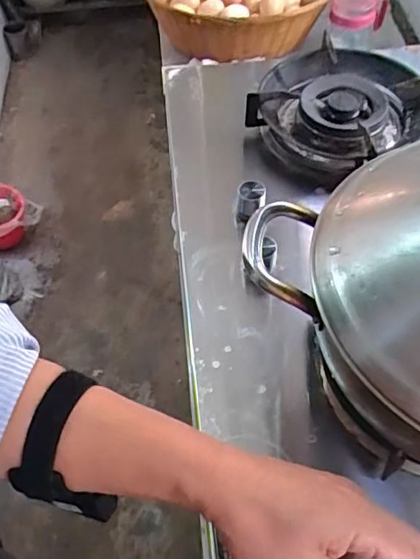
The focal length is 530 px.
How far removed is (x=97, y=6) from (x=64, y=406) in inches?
87.14

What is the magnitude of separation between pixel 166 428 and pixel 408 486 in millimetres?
291

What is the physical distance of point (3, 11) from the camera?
2.099 metres

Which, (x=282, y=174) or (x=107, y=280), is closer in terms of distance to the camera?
(x=282, y=174)

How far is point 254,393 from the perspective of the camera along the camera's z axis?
544 millimetres

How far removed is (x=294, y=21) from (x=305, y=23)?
0.110ft

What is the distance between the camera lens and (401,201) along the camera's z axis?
1.351 ft

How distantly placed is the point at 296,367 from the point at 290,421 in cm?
6.0

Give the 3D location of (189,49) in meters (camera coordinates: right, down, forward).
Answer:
(-0.041, -0.436, 1.047)

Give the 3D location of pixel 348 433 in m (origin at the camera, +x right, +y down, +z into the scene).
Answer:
(0.138, 0.154, 0.522)

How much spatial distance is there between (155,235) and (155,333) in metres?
0.332

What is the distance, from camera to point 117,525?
1.250 meters

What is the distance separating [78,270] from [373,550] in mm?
1576

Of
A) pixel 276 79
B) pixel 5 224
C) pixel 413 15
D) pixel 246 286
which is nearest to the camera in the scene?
pixel 246 286

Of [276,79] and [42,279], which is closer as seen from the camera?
[276,79]

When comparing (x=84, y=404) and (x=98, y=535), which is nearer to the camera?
(x=84, y=404)

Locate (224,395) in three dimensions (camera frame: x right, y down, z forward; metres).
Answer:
(0.015, 0.121, 0.540)

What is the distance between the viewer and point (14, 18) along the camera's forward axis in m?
2.178

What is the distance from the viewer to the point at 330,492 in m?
0.294

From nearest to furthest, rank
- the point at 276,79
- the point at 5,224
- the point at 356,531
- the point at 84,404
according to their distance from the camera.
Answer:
1. the point at 356,531
2. the point at 84,404
3. the point at 276,79
4. the point at 5,224

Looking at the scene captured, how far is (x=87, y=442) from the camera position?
30.7 centimetres

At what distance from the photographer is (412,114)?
2.471 feet

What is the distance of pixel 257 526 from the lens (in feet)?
0.916
